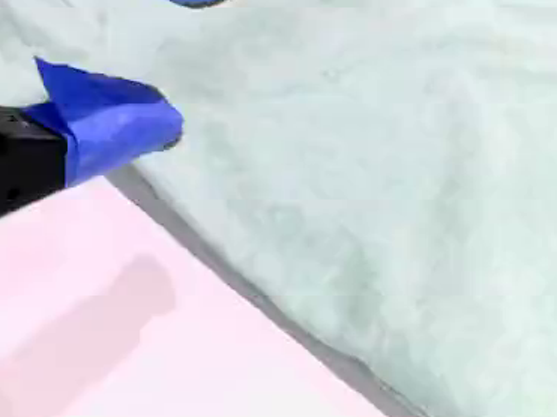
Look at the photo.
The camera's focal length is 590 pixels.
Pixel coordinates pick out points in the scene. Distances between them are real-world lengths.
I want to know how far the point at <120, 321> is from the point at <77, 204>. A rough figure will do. 3 cm
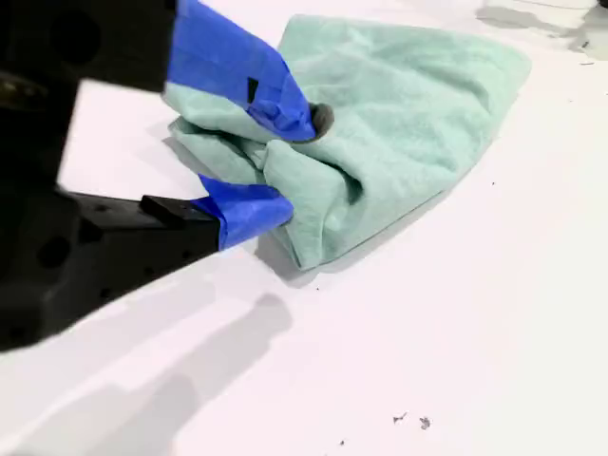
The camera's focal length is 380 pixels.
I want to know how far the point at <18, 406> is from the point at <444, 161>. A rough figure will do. 14 cm
